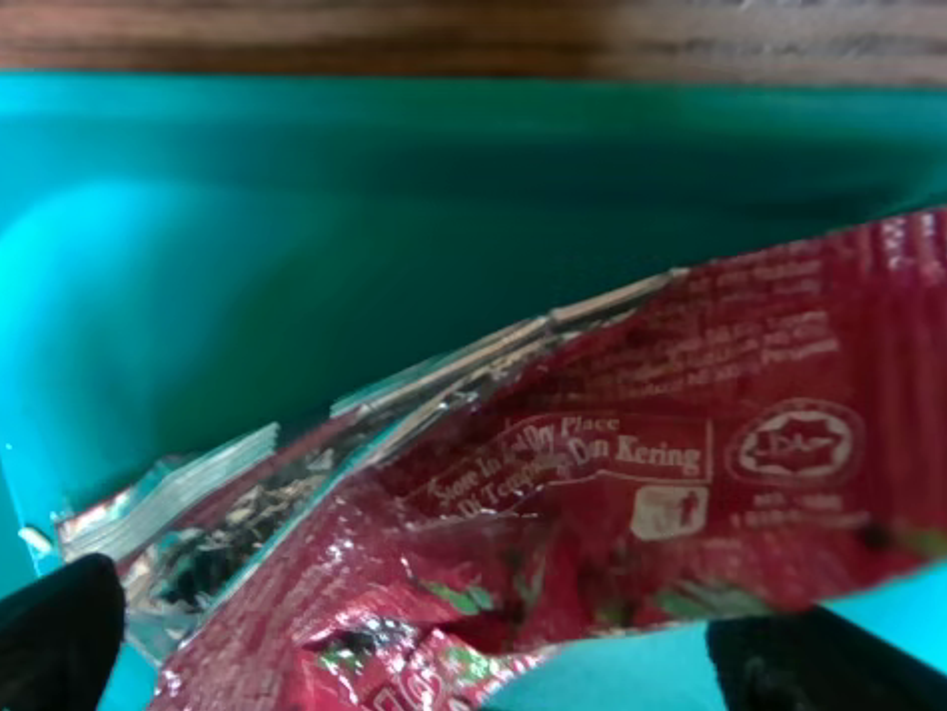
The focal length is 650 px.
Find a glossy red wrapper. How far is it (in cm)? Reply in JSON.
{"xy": [770, 442], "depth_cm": 6.3}
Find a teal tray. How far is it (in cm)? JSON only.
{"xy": [118, 260], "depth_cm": 9.1}
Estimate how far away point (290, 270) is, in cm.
8.8
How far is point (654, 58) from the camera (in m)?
0.07
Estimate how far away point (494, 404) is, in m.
0.08
